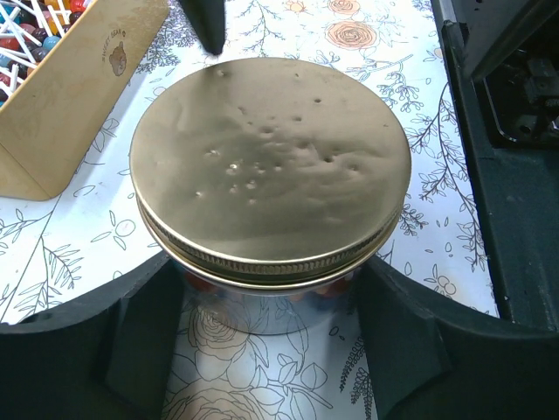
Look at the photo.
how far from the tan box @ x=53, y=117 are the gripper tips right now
Approx. 11.9 cm.
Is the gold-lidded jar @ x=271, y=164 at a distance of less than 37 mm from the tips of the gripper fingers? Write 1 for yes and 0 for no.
0
